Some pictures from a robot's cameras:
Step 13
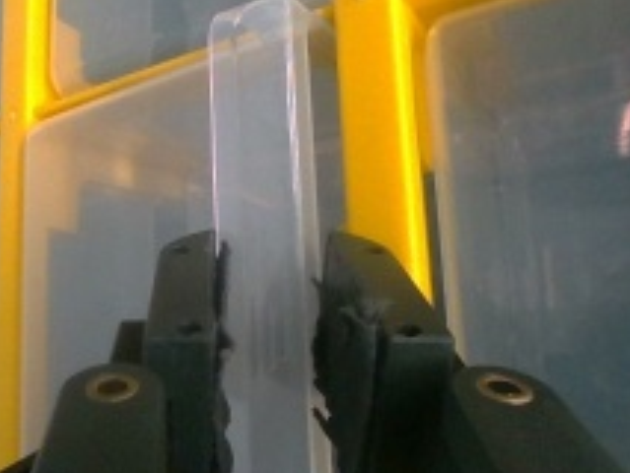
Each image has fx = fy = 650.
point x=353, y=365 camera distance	8.3 centimeters.
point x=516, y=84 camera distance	11.5 centimeters.
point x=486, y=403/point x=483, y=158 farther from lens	Point x=483, y=158.
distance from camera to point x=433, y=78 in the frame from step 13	11.6 centimeters.
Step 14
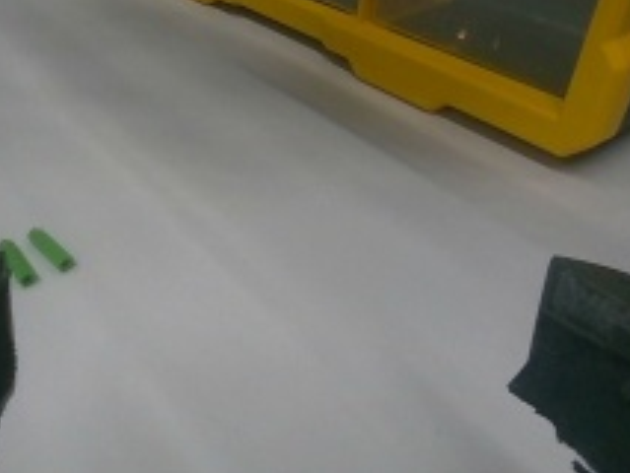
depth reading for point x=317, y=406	18.8 centimeters.
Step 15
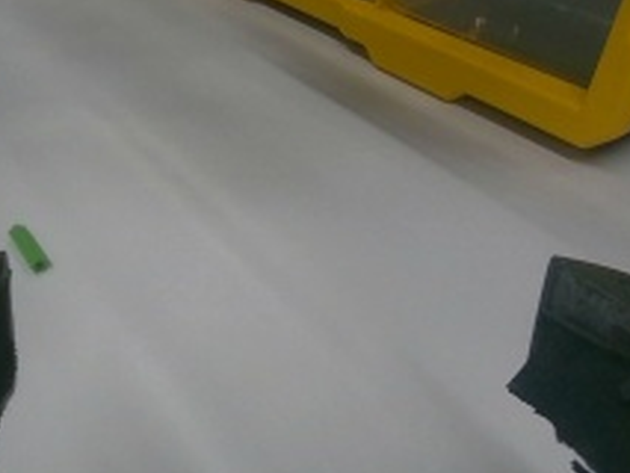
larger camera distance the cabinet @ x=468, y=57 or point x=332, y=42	Point x=332, y=42.
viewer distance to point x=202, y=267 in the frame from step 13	9.2 centimeters.
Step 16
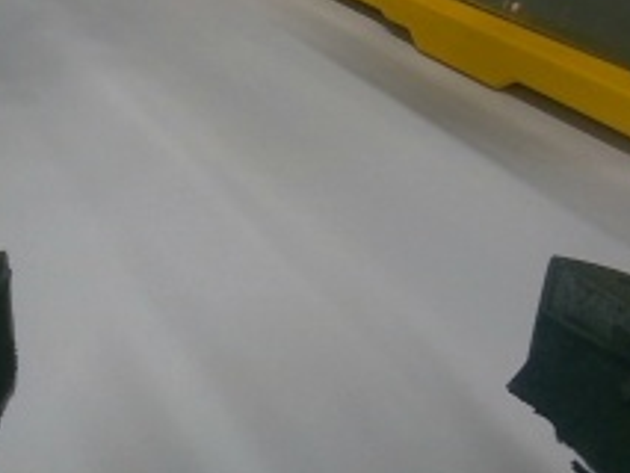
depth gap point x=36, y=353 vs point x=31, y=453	2.4 centimeters.
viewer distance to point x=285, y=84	30.6 centimeters.
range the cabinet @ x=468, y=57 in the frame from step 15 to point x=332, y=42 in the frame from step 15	9.0 centimeters.
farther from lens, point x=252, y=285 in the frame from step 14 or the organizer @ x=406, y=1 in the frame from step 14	The organizer @ x=406, y=1 in the frame from step 14.
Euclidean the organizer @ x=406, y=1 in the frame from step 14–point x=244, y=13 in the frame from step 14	13.1 centimeters.
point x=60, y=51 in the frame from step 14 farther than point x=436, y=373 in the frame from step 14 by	16.8 centimeters.
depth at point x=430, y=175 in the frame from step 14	28.4 centimeters.
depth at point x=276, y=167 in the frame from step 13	9.7 centimeters.
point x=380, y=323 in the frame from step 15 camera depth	21.0 centimeters.
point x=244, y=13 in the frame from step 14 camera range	41.6 centimeters.
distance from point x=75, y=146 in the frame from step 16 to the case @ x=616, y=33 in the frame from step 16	22.0 centimeters.
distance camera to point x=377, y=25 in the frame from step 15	33.4 centimeters.
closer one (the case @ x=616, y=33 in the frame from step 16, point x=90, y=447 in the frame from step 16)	Point x=90, y=447 in the frame from step 16.
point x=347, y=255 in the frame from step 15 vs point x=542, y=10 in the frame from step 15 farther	Point x=542, y=10 in the frame from step 15.
